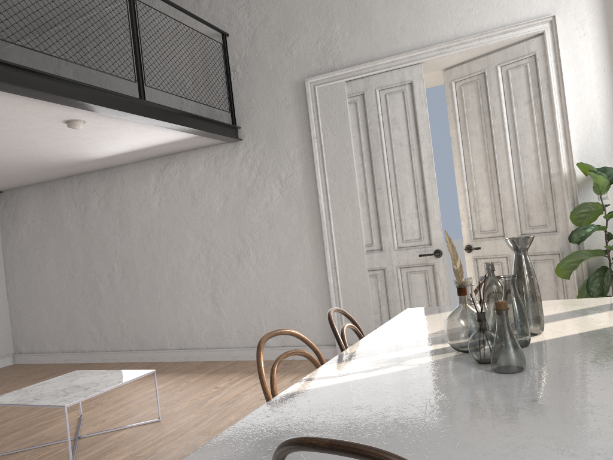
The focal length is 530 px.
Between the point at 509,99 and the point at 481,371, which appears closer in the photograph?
the point at 481,371

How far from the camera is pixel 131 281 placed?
6645 millimetres

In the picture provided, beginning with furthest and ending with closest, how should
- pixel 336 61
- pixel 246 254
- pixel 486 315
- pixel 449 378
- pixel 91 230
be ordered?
pixel 91 230 > pixel 246 254 > pixel 336 61 > pixel 486 315 > pixel 449 378

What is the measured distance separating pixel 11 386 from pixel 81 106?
3.79m

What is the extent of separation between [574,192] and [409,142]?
1.54 meters

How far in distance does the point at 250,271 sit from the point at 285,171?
1.17 meters

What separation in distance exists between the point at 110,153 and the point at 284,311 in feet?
8.47

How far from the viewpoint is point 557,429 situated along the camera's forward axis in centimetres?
114

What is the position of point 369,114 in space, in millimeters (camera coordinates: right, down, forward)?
(627, -1206, 5317)

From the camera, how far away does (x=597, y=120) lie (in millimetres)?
4473

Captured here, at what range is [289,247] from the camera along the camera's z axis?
5714 mm

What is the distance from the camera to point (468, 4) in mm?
4867

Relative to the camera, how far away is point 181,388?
5046 mm

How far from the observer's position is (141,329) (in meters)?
6.61

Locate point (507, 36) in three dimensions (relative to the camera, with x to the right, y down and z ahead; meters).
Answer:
(1.79, -1.76, 4.74)

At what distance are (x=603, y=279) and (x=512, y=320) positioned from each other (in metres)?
2.64

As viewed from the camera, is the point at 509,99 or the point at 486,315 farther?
the point at 509,99

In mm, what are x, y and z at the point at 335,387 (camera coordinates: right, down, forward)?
(90, 476, 1651)

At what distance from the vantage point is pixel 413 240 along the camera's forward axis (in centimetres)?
518

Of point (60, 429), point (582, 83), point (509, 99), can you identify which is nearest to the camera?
point (60, 429)

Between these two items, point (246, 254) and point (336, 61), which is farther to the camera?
point (246, 254)

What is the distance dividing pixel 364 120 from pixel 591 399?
436 centimetres

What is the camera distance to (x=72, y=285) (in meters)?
7.07
